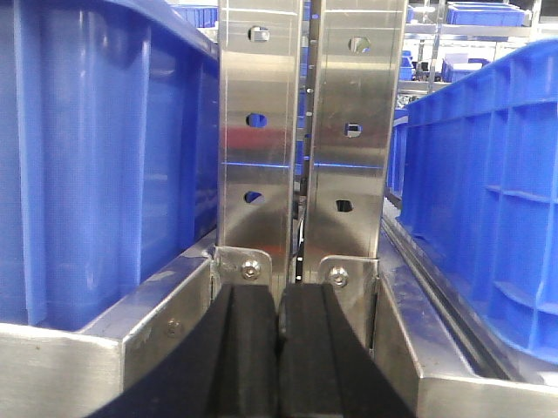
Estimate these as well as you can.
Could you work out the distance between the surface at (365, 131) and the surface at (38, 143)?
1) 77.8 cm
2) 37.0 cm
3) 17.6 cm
3
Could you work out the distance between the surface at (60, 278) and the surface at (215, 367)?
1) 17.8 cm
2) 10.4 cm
1
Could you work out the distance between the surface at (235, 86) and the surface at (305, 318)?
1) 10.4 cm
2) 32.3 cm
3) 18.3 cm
3
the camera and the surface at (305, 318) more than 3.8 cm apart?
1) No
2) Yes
2
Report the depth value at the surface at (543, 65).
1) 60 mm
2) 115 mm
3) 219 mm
3
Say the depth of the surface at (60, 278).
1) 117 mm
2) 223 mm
2
